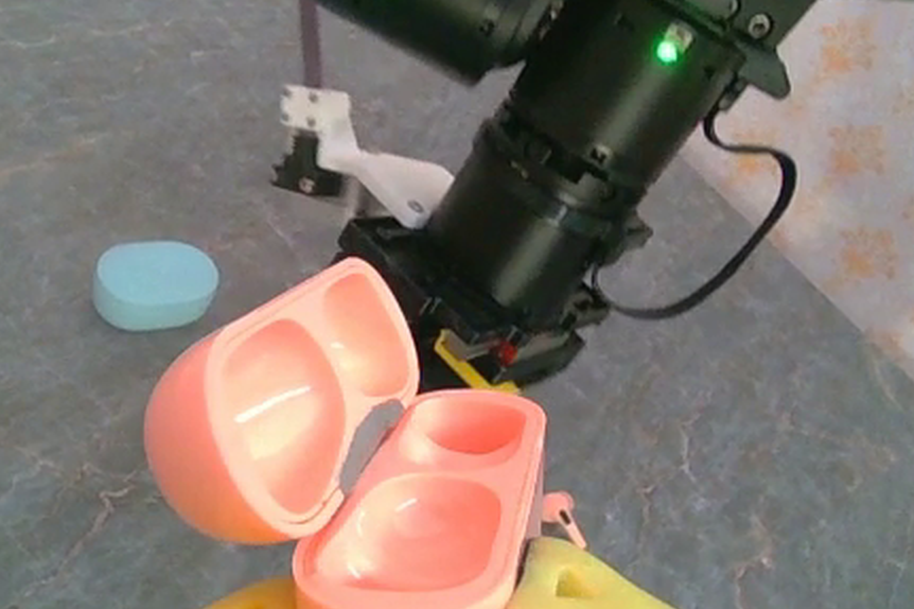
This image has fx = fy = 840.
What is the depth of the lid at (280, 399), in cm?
8.9
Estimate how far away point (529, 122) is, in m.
0.257
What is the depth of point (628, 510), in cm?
45.4
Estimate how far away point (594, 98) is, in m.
0.243
